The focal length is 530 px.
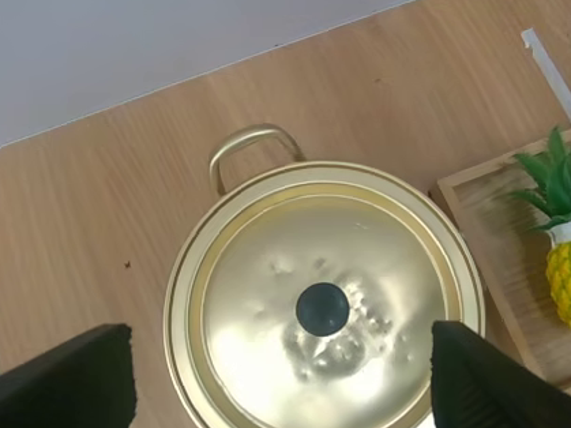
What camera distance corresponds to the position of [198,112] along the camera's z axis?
0.40 m

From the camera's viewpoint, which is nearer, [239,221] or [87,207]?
[239,221]

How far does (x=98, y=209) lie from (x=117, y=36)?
12.0 cm

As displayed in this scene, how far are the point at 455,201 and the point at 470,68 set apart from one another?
11.8 cm

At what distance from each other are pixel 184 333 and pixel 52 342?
0.12 metres

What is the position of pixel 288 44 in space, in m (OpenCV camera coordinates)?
(0.003, -0.132, 0.412)

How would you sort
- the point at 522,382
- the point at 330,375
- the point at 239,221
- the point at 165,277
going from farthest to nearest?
the point at 165,277 > the point at 239,221 > the point at 330,375 > the point at 522,382

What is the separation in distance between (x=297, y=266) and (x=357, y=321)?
4.4 centimetres

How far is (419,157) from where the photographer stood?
381 mm

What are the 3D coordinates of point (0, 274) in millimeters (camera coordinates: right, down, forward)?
(-192, 41, 378)

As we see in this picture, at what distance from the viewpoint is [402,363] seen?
0.28 metres

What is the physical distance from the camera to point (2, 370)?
0.36 metres

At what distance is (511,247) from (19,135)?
1.174 ft

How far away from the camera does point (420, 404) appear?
0.885 feet

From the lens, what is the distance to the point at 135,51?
14.04 inches

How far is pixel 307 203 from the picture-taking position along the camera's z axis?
0.30 m

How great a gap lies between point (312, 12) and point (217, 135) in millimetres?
114

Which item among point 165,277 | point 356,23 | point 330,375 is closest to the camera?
point 330,375

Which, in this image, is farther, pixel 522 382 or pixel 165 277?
pixel 165 277

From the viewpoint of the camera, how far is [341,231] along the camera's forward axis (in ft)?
0.98

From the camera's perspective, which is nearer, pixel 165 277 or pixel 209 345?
pixel 209 345

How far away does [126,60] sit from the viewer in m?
0.36

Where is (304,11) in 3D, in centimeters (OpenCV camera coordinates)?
(1.4, -14.7, 38.2)
